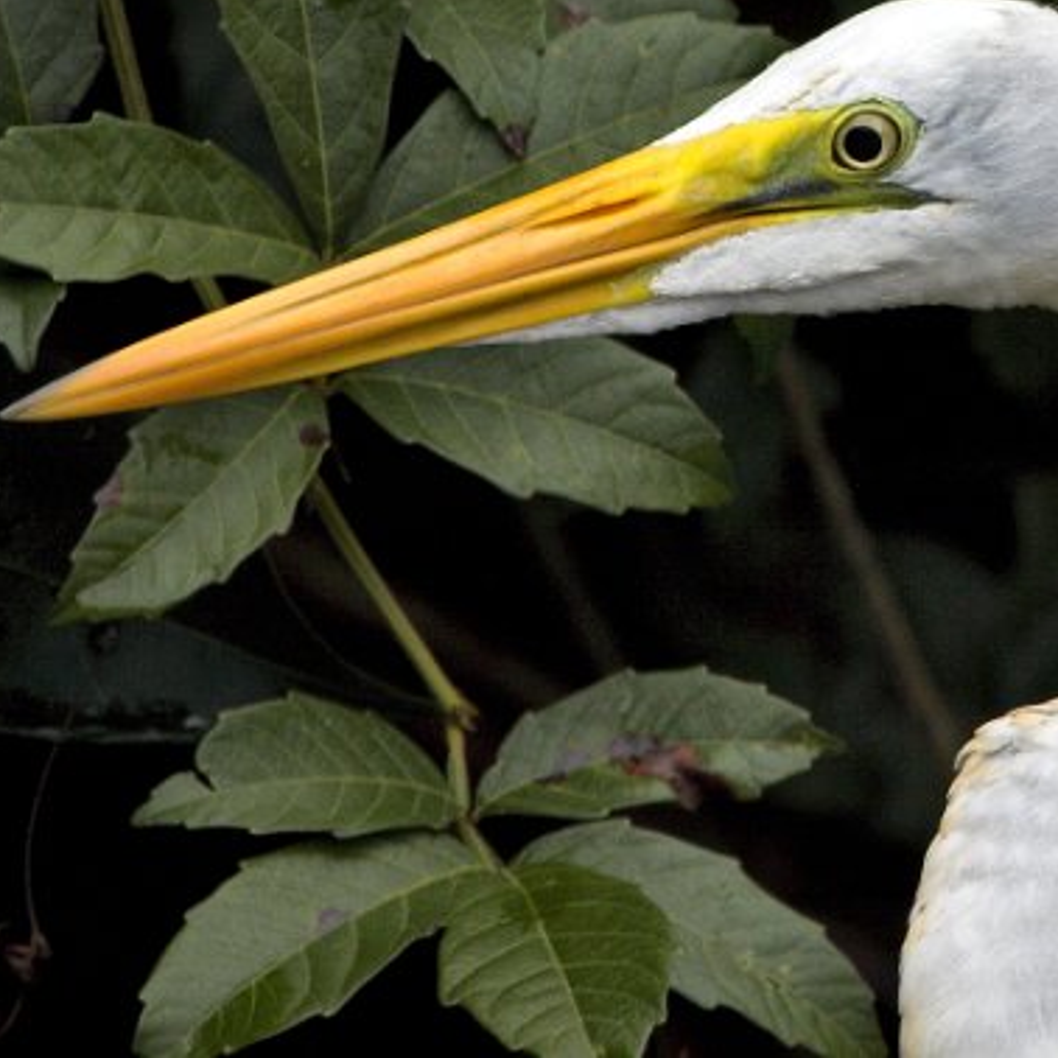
Prompt: So how far away from us is pixel column 1045, row 547 in this picture? Tell me briefly.
Response: Roughly 887 millimeters from the viewpoint.

Prompt: Tell me the depth offset from pixel column 642, row 717 to the plant stem at column 866, row 566. Tell me briefly.
Response: Roughly 243 millimeters farther from the camera.

Prompt: Give the 3D distance separating the plant stem at column 866, row 566 and pixel column 642, row 717. Tell me briefly.
Response: Roughly 246 millimeters in a straight line.

